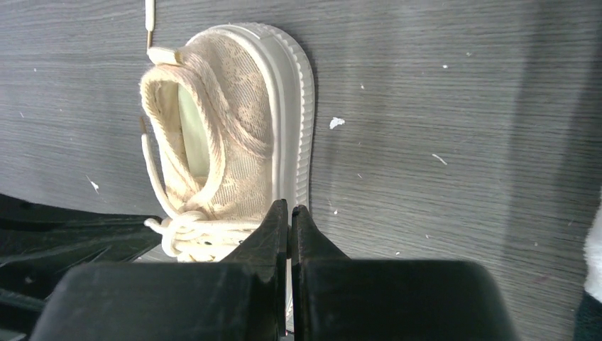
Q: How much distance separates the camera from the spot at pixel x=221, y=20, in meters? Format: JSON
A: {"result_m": 0.204}
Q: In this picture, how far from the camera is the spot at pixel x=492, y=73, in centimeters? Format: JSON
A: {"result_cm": 15.4}
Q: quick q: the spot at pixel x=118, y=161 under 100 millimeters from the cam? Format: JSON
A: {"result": false}
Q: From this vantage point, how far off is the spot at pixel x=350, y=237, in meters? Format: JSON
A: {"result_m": 0.218}
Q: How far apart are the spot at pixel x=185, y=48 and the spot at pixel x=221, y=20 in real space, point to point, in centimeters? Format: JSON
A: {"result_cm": 8.3}
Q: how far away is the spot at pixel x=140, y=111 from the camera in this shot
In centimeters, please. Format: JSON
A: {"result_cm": 26.3}
